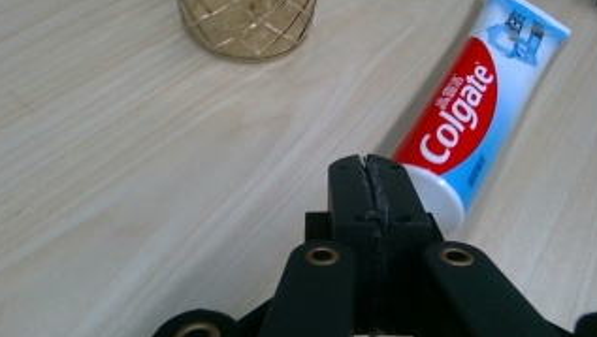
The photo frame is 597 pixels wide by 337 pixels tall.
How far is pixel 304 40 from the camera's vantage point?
0.751ft

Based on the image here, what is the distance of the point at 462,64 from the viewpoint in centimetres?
19.2

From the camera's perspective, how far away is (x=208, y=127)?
0.19 m

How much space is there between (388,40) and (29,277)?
0.21m

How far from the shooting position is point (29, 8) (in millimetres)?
222

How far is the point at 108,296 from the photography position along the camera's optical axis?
0.497 ft

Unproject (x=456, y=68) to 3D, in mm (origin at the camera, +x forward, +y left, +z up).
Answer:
(191, -77, 48)

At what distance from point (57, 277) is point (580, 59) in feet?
0.99

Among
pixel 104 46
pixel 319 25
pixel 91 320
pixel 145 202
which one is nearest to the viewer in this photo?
pixel 91 320

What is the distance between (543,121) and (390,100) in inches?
3.40

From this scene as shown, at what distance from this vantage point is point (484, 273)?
0.213ft

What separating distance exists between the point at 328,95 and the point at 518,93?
93 mm

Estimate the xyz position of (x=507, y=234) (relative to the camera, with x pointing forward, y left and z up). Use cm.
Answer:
(17.7, -9.4, -3.0)

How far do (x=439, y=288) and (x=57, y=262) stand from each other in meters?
0.14

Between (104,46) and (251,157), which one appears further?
(104,46)

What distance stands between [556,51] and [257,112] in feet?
0.64

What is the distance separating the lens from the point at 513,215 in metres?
0.18

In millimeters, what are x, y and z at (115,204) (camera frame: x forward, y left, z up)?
(170, 73, -14)

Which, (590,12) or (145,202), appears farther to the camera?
(590,12)

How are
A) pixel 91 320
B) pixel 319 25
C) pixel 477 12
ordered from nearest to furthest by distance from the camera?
1. pixel 91 320
2. pixel 319 25
3. pixel 477 12

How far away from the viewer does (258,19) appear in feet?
0.64

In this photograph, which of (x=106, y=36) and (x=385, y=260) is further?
(x=106, y=36)

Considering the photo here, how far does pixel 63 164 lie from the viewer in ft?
0.58
